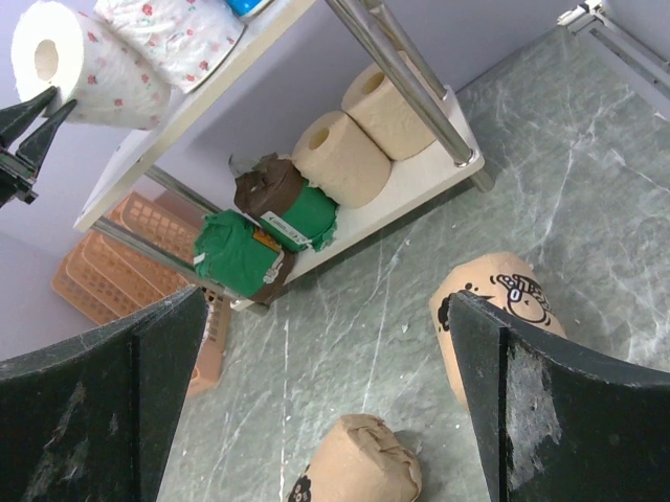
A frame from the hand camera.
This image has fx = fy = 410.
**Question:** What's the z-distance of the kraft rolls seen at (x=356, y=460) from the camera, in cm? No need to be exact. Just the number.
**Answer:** 38

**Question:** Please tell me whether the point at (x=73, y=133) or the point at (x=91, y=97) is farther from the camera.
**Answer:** point at (x=73, y=133)

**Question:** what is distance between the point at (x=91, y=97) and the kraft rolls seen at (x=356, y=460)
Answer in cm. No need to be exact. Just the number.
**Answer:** 45

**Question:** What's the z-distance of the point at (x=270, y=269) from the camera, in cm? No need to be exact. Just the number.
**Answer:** 65

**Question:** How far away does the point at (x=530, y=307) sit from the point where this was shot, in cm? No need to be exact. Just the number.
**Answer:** 36

